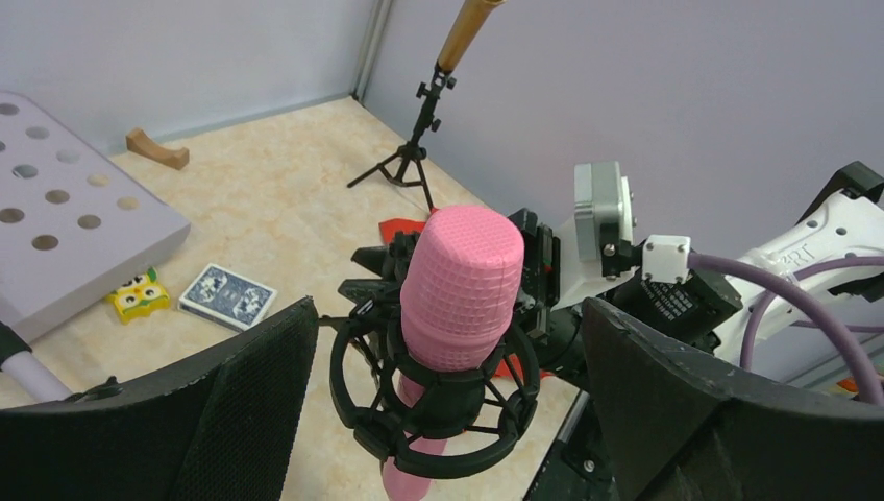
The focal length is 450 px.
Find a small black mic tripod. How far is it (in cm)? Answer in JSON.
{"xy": [410, 153], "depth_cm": 75.9}
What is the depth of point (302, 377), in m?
0.13
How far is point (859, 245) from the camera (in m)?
0.34
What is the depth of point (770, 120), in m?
0.64
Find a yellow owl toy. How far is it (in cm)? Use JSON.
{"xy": [139, 297], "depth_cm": 48.5}
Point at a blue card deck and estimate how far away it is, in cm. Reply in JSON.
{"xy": [225, 297], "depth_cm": 52.5}
